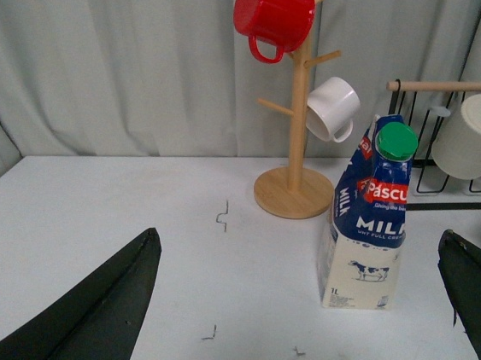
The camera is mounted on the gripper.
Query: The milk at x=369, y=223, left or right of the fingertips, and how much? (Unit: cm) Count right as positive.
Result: 8.5
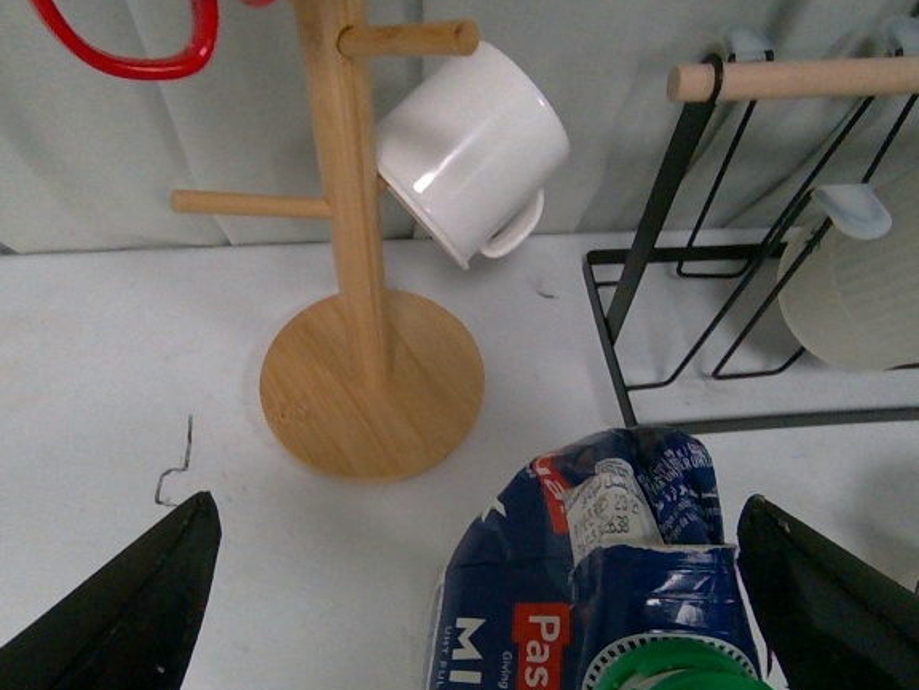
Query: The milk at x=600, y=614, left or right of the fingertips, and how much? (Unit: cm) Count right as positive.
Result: 2.3
